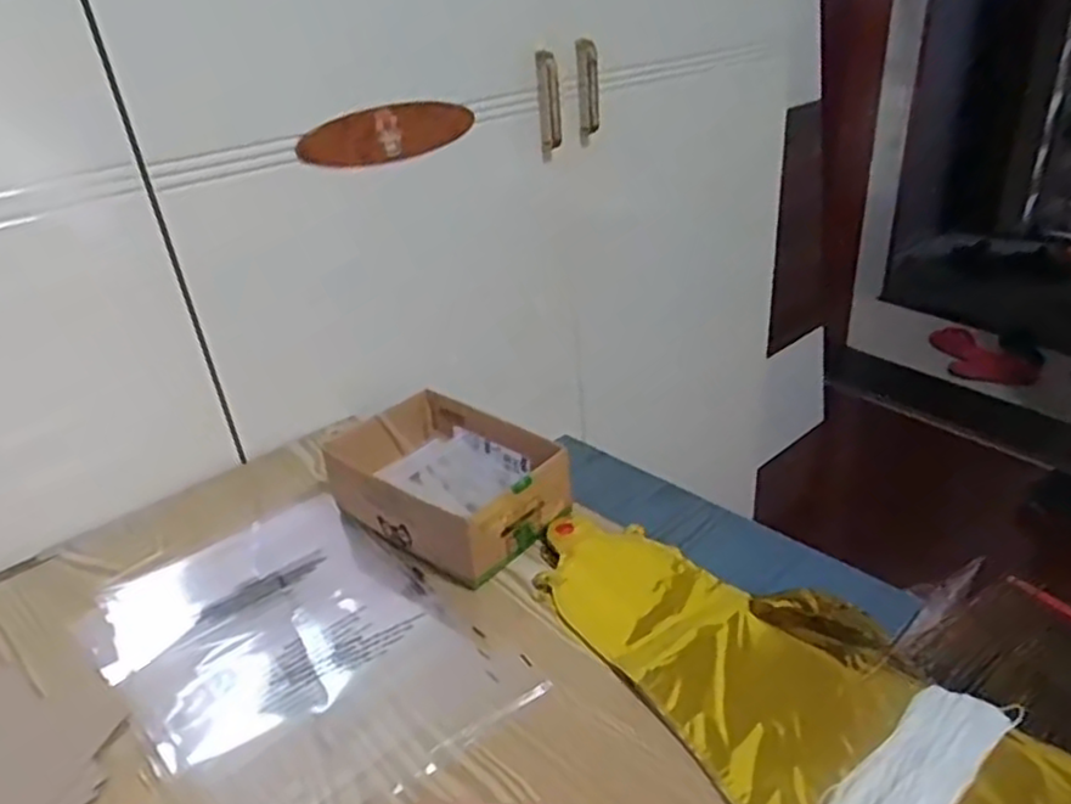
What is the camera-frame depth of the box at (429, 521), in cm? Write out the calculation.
Edges: (336, 434), (534, 542)
Physical size across the view ~ 19.5 cm
Apparent size = sqrt((534 - 336)**2 + (542 - 434)**2) = 226 px
Focal length ~ 800 px
Depth = focal length * physical size / apparent size = 800 * 19.5 / 226 = 69.0 cm
